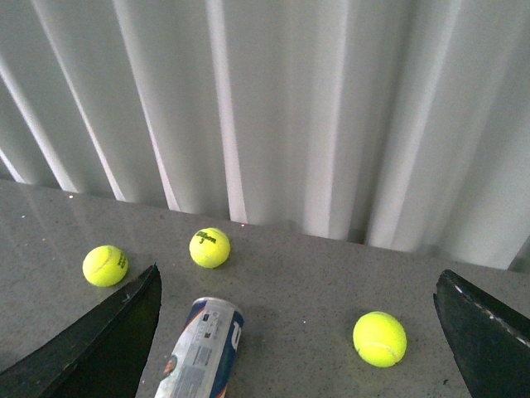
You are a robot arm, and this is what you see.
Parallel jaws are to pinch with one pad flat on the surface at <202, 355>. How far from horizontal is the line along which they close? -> 77°.
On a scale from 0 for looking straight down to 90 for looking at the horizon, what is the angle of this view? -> 52°.
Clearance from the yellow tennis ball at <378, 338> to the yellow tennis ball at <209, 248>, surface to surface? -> 0.232 m.
